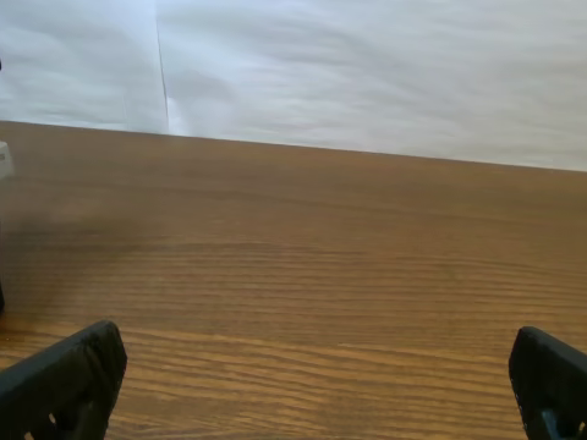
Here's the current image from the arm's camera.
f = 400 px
Relative to the camera, the surface at x=283, y=290 sits at a depth of 36.2 cm.
Depth-wise, of the surface at x=175, y=400 and the surface at x=406, y=322, the nearer is the surface at x=175, y=400.
From where the picture was taken, the surface at x=197, y=226 is about 44.0 cm away.
In this photo, of the surface at x=439, y=240 and the surface at x=451, y=286, the more distant one is the surface at x=439, y=240.
